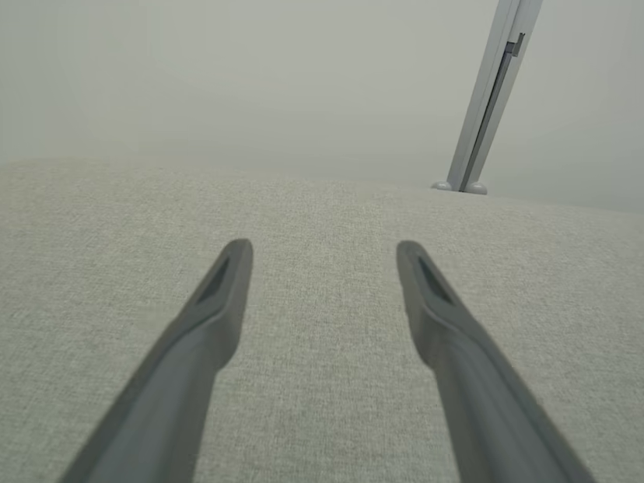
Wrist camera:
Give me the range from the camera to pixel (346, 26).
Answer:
around 572 millimeters
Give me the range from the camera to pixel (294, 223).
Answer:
around 320 millimeters
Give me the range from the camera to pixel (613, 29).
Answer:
around 543 millimeters
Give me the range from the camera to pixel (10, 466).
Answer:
around 162 millimeters
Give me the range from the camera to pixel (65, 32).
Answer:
around 618 millimeters
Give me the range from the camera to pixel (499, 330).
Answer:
around 233 millimeters
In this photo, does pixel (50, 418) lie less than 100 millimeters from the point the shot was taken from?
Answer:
no
